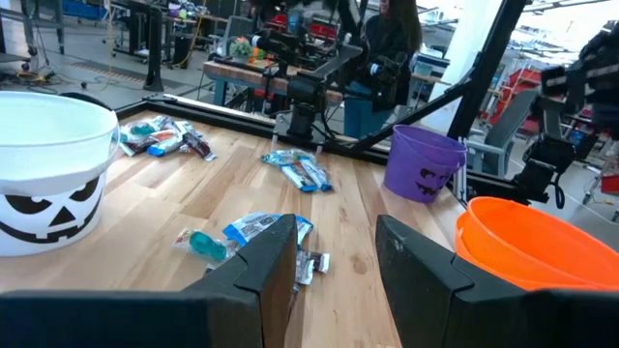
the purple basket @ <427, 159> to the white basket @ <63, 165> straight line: 0.527 meters
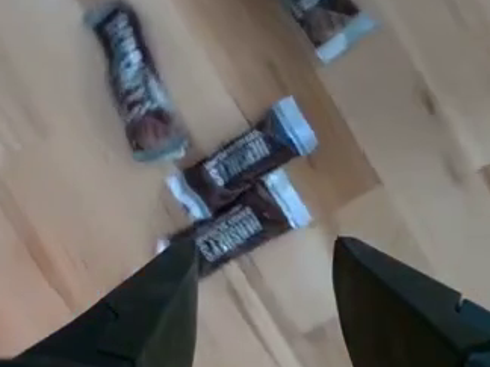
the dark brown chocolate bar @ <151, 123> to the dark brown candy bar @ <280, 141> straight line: 0.066 meters
